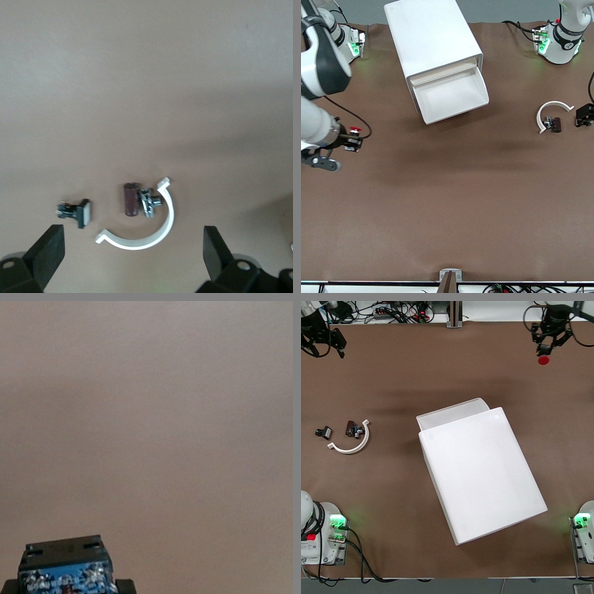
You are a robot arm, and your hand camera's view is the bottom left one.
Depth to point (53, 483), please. approximately 410 mm
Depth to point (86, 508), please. approximately 423 mm
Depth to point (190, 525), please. approximately 447 mm
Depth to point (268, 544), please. approximately 468 mm
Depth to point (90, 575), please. approximately 138 mm
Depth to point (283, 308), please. approximately 399 mm
